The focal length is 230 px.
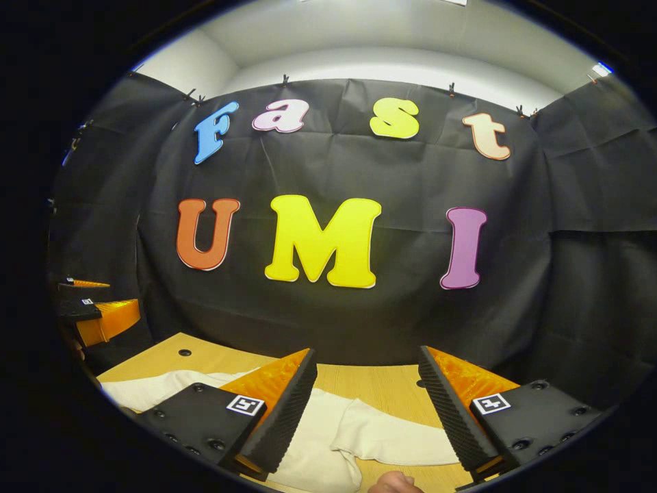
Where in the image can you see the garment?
(333, 438)

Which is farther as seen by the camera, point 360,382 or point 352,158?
point 352,158

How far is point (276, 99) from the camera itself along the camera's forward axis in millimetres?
693

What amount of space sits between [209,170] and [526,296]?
135.2 centimetres

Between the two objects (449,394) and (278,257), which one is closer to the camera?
(449,394)

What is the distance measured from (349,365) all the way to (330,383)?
133 millimetres

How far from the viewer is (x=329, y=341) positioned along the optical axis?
0.706 meters

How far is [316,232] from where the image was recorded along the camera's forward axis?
695 mm

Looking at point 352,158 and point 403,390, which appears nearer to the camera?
point 403,390

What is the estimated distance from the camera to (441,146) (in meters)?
0.648

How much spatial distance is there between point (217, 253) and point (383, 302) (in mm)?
606

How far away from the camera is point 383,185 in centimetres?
67.4

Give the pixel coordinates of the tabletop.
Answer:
(184, 352)

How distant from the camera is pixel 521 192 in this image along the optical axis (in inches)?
23.53

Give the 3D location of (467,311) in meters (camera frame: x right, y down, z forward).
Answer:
(0.497, 0.273, 0.644)

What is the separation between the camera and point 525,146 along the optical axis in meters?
0.579

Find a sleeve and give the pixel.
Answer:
[402, 435]

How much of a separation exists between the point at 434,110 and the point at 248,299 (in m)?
1.076

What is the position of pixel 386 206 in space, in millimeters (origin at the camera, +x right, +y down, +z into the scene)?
(183, -148, 675)

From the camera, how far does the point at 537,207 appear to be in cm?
58.0
